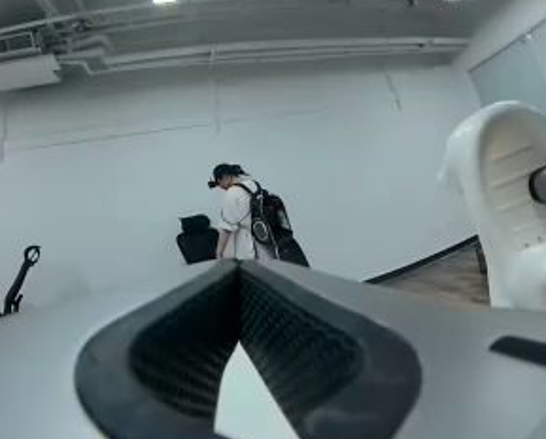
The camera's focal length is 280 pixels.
* **the spot at (129, 116) depth from viewpoint:** 275 cm
* **the spot at (102, 103) camera depth:** 267 cm
* **the spot at (384, 53) farther than the spot at (131, 103) by:** 46 cm
* **true distance the spot at (131, 103) to the spot at (102, 103):** 34 cm
* **the spot at (397, 275) depth estimate:** 345 cm
* **the spot at (0, 137) distance to camera:** 236 cm
